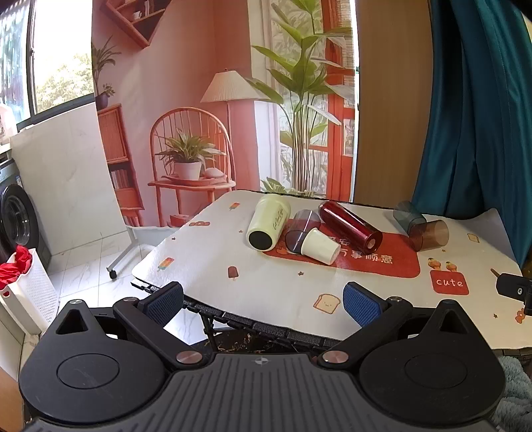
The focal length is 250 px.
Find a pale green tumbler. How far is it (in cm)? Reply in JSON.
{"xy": [268, 222], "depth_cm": 53.5}
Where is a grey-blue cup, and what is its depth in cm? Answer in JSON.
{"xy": [407, 214], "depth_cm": 56.2}
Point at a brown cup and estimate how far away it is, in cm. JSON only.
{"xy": [429, 235], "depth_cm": 48.1}
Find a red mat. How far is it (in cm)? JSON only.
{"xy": [362, 259], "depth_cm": 50.4}
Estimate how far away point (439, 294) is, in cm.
38.5
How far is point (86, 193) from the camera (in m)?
1.395
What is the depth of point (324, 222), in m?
0.633
